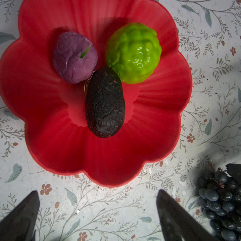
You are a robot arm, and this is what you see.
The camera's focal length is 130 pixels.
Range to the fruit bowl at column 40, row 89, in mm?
Approximately 166 millimetres
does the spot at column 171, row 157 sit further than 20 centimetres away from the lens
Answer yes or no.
Yes
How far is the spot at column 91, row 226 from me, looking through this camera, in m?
Approximately 0.217 metres
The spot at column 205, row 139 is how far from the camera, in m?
Approximately 0.314 metres
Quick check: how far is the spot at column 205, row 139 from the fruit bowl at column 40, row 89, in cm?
Approximately 32.3 centimetres
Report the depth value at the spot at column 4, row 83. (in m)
Approximately 0.125 metres
